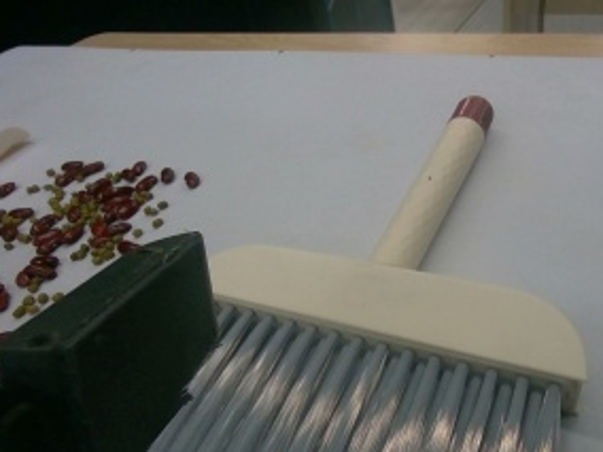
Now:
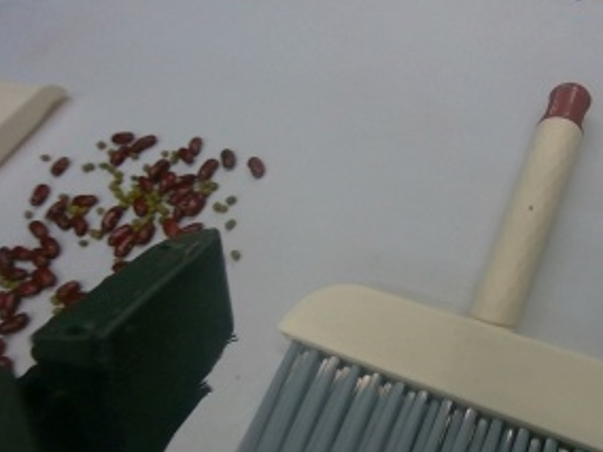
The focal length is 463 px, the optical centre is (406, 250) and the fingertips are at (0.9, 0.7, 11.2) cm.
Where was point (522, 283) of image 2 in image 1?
[420, 234]
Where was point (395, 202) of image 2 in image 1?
[317, 197]
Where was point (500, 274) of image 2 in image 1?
[399, 228]
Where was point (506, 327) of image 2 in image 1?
[403, 270]
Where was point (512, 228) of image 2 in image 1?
[413, 194]
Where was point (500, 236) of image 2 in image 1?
[403, 203]
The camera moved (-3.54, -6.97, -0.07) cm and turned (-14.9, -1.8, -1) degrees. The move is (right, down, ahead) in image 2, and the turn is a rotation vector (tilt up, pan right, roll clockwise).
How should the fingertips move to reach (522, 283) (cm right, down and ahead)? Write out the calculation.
Match in image 1: (420, 234)
Lens distortion: small
Corrected for the turn = (420, 234) rotated by (14.9, 1.8, 1) degrees = (437, 110)
Shift in y = 110 - 283 = -173 px
Pixels from centre = 110 - 250 = -140 px
Depth = (focal length × move down - pixels from centre × move ahead) / shift = (463 × (-6.97) - (-140) × (-0.07)) / (-173) = (-3227.11 - 9.8) / (-173) = -3236.91 / (-173) = 18.7 cm
Right of the camera = (x - centre x) × depth / focal length = (522 - 406) × 18.7 / 463 = 4.7 cm
Down from the camera = (y - centre y) × depth / focal length = (283 - 250) × 18.7 / 463 = 1.3 cm
From the fingertips = (right, down, depth) - fingertips = (4.7, 1.3, 18.7) - (0.9, 0.7, 11.2) = (3.8, 0.6, 7.5) cm
Between the fingers? no
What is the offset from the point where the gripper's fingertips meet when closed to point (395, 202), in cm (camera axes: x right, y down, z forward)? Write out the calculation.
Match in image 1: (317, 197)
Lens distortion: small
Corrected for the turn = (317, 197) rotated by (14.9, 1.8, 1) degrees = (329, 67)
Shift in y = 67 - 202 = -135 px
Pixels from centre = 67 - 250 = -183 px
Depth = (focal length × move down - pixels from centre × move ahead) / shift = (463 × (-6.97) - (-183) × (-0.07)) / (-135) = (-3227.11 - 12.81) / (-135) = -3239.92 / (-135) = 24.0 cm
Right of the camera = (x - centre x) × depth / focal length = (395 - 406) × 24.0 / 463 = -0.6 cm
Down from the camera = (y - centre y) × depth / focal length = (202 - 250) × 24.0 / 463 = -2.5 cm
From the fingertips = (right, down, depth) - fingertips = (-0.6, -2.5, 24.0) - (0.9, 0.7, 11.2) = (-1.5, -3.2, 12.8) cm
Between the fingers? no
